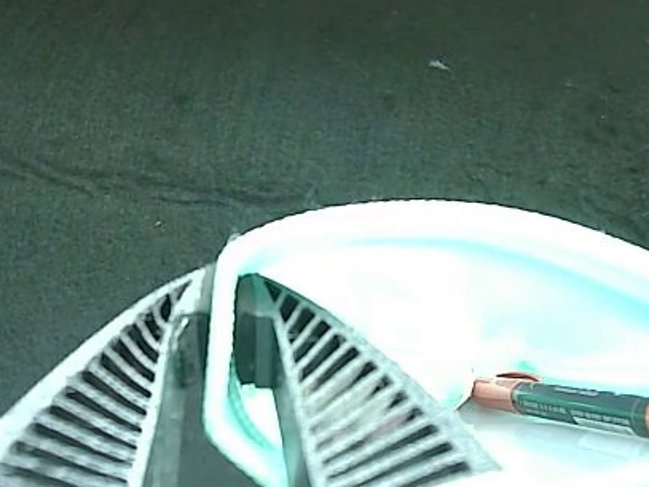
(1) Which has the lower depth value, the surface at column 118, row 356 or the surface at column 117, row 59?
Solution: surface at column 118, row 356
(2) distance camera the surface at column 32, row 122
Measure in centimeters. Just the number.
Solution: 38.1
(3) Which of the surface at column 369, row 415 and the surface at column 257, row 40 is the camera farther from?
Solution: surface at column 257, row 40
